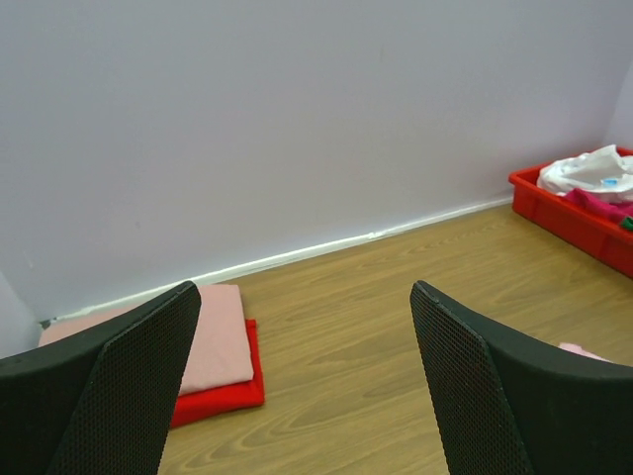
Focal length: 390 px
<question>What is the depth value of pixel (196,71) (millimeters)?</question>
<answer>about 540 mm</answer>
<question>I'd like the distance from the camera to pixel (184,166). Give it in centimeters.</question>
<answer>about 60 cm</answer>
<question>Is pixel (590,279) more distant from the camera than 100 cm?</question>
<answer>no</answer>
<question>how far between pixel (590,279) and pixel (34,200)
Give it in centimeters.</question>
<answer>about 86 cm</answer>
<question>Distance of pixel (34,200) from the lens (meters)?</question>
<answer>about 0.56 m</answer>
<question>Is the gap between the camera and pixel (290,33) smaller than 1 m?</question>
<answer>yes</answer>
